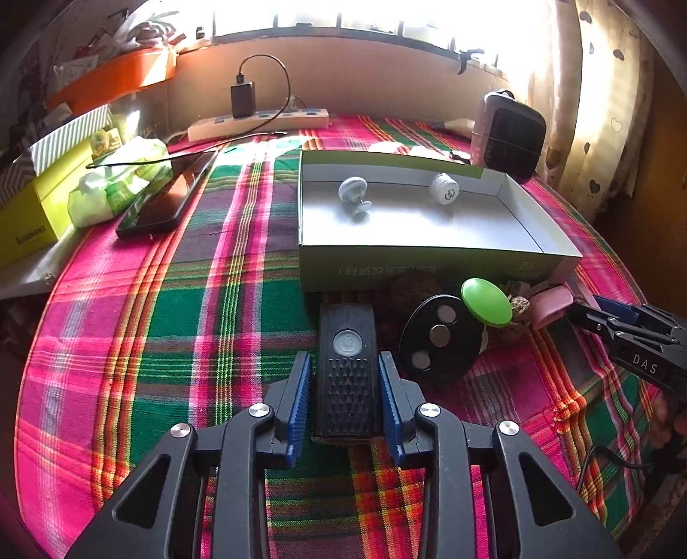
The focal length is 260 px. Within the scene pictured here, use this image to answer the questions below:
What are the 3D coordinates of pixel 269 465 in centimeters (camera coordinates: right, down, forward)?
(-2.2, 5.1, 6.4)

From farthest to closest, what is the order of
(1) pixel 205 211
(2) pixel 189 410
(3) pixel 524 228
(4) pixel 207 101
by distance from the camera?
1. (4) pixel 207 101
2. (3) pixel 524 228
3. (1) pixel 205 211
4. (2) pixel 189 410

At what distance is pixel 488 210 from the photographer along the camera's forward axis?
0.248m

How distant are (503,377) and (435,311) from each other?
62mm

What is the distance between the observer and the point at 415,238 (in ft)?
0.653

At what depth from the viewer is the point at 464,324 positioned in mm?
121

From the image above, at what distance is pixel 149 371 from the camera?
0.371ft

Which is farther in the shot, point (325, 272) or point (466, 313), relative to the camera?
point (325, 272)

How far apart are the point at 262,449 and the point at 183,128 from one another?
2.106ft

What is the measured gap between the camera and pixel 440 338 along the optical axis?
0.116m

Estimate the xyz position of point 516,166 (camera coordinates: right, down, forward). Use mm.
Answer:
(256, -187, 299)

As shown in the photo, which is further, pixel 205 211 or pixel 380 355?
pixel 205 211

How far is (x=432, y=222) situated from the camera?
21.6 cm

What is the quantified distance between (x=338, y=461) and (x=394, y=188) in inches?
9.39

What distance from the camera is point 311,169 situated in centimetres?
23.3

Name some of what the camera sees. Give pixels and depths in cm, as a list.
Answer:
- shallow green-and-grey box (429, 262): 14.5 cm
- grey mushroom-shaped knob (352, 191): 20.8 cm
- black oval disc (437, 339): 11.6 cm
- phone (168, 201): 20.6 cm
- round button (348, 343): 11.4 cm
- green disc (487, 303): 12.4 cm

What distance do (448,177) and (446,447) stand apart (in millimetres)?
236

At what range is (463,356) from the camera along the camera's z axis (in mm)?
119
